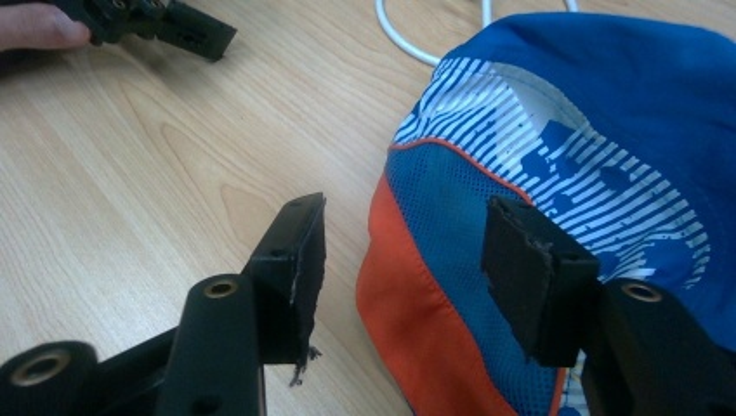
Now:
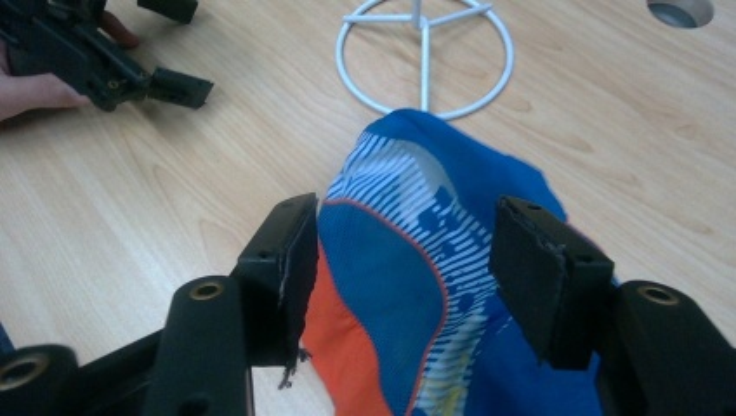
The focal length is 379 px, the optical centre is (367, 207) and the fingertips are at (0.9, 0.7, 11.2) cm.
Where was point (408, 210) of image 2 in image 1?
[507, 154]
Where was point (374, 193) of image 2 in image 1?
[464, 130]
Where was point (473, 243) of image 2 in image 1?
[602, 189]
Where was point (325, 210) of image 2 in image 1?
[396, 157]
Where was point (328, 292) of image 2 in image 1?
[408, 256]
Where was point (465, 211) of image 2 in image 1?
[599, 142]
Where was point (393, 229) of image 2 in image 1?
[490, 176]
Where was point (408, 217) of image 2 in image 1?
[508, 162]
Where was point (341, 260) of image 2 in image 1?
[422, 216]
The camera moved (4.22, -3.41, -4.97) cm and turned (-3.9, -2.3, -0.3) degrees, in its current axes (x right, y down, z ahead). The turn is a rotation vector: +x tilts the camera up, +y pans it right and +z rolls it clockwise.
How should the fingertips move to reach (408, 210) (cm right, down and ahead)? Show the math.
Same point in image 1: (507, 154)
Lens distortion: small
Corrected for the turn = (507, 154) rotated by (3.9, 2.3, 0.3) degrees = (527, 127)
Disparity in x = 527 - 408 = 119 px
Pixels from centre = 527 - 367 = 160 px
Depth = (focal length * move right - pixels from centre * move ahead) / disparity = (379 * 4.22 - 160 * (-4.97)) / 119 = (1599.38 - (-795.2)) / 119 = 2394.58 / 119 = 20.1 cm
Right of the camera = (x - centre x) * depth / focal length = (408 - 367) * 20.1 / 379 = 2.2 cm
Down from the camera = (y - centre y) * depth / focal length = (210 - 207) * 20.1 / 379 = 0.2 cm
From the fingertips = (right, down, depth) - fingertips = (2.2, 0.2, 20.1) - (0.9, 0.7, 11.2) = (1.3, -0.5, 8.9) cm
Between the fingers? no
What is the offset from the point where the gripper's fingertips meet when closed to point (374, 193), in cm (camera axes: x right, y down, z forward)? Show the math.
Same point in image 1: (464, 130)
Lens distortion: small
Corrected for the turn = (464, 130) rotated by (3.9, 2.3, 0.3) degrees = (483, 102)
Disparity in x = 483 - 374 = 109 px
Pixels from centre = 483 - 367 = 116 px
Depth = (focal length * move right - pixels from centre * move ahead) / disparity = (379 * 4.22 - 116 * (-4.97)) / 109 = (1599.38 - (-576.52)) / 109 = 2175.9 / 109 = 20.0 cm
Right of the camera = (x - centre x) * depth / focal length = (374 - 367) * 20.0 / 379 = 0.4 cm
Down from the camera = (y - centre y) * depth / focal length = (193 - 207) * 20.0 / 379 = -0.7 cm
From the fingertips = (right, down, depth) - fingertips = (0.4, -0.7, 20.0) - (0.9, 0.7, 11.2) = (-0.5, -1.4, 8.8) cm
Between the fingers? no
